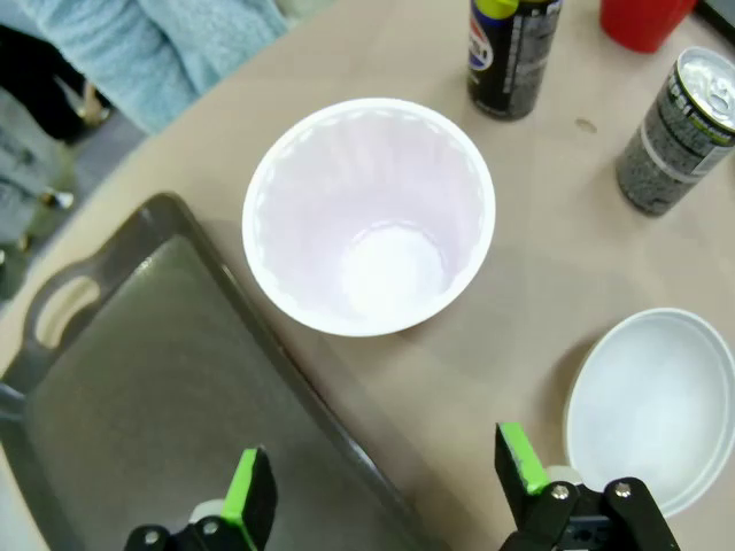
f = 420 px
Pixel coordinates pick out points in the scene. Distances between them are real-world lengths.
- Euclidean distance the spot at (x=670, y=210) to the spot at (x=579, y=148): 8.5 cm
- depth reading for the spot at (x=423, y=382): 23.0 cm
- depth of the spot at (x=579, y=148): 25.3 cm
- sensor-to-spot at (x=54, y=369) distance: 24.6 cm
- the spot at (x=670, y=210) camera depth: 24.2 cm
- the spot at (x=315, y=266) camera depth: 22.9 cm
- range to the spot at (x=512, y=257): 24.1 cm
